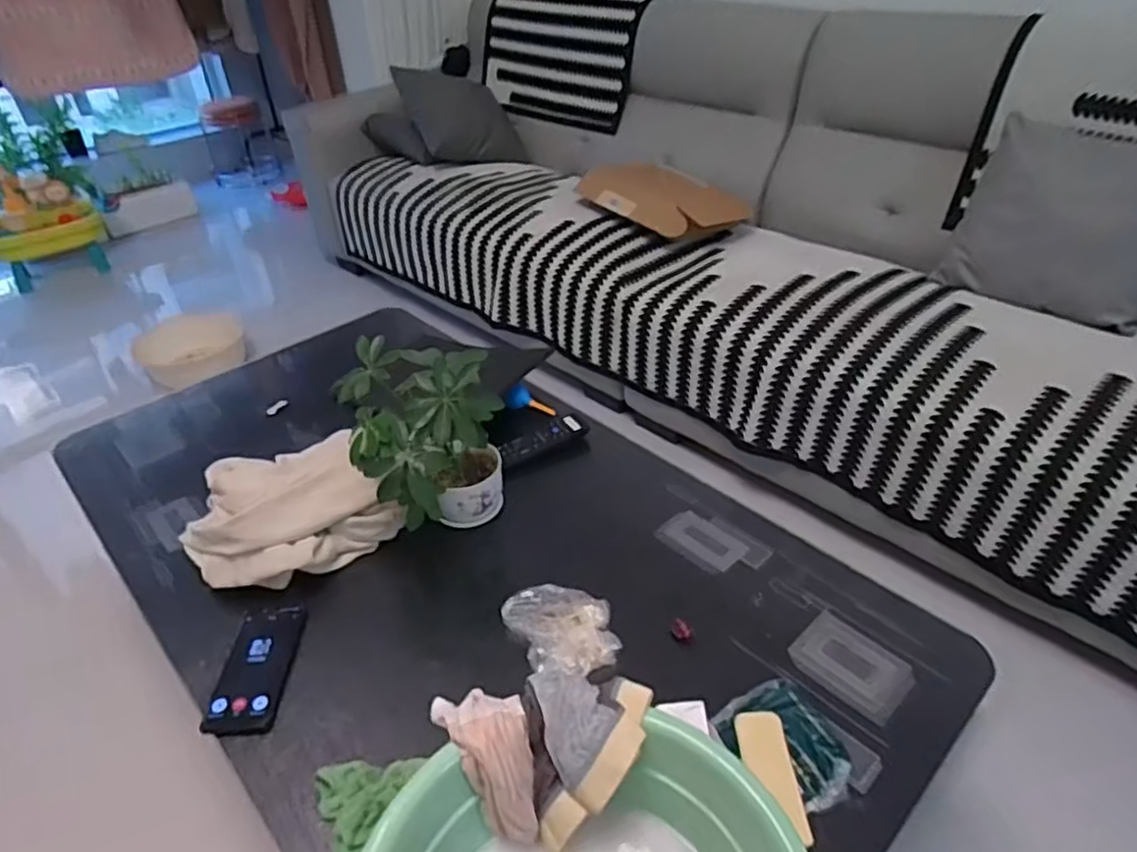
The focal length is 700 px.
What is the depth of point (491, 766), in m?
0.597
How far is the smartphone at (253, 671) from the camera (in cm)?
81.8
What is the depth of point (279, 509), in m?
0.913
